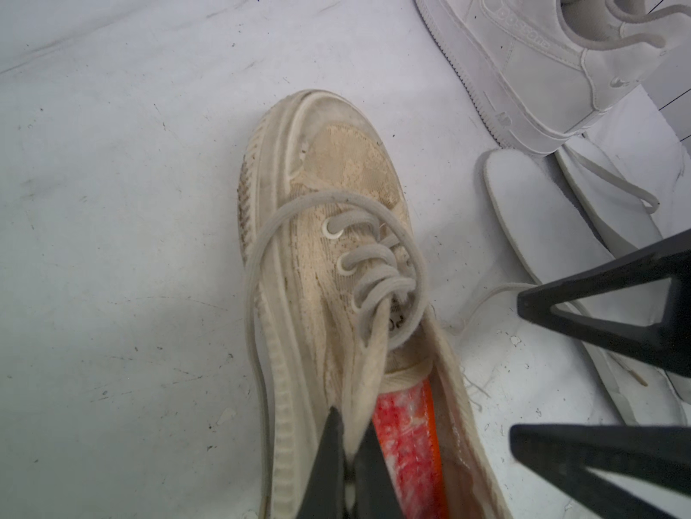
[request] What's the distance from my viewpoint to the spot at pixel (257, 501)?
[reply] 13.9 cm
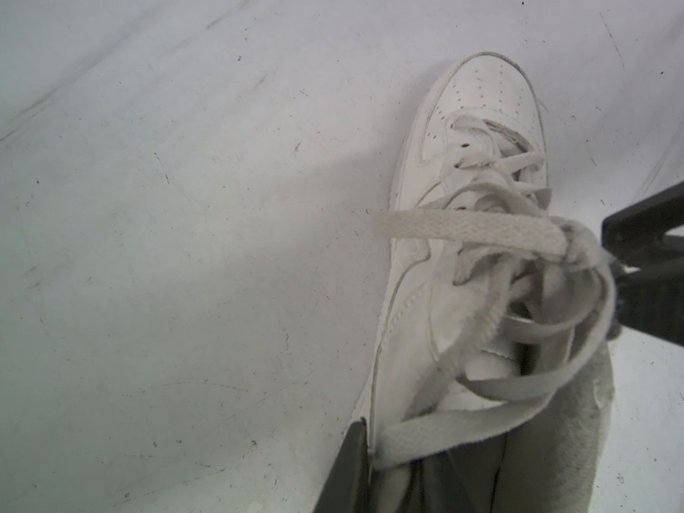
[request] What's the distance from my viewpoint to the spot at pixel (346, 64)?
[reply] 21.7 cm
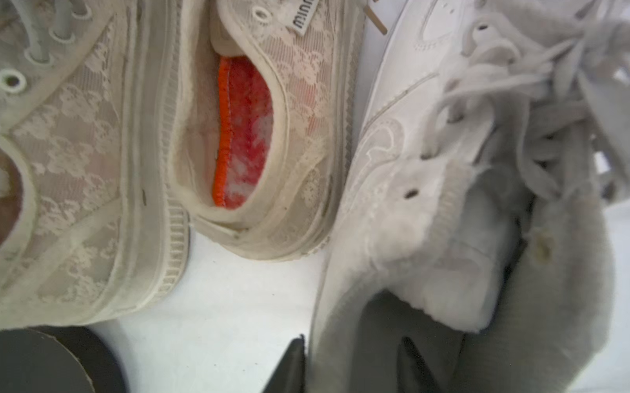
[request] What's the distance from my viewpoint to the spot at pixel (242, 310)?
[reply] 17.2 cm
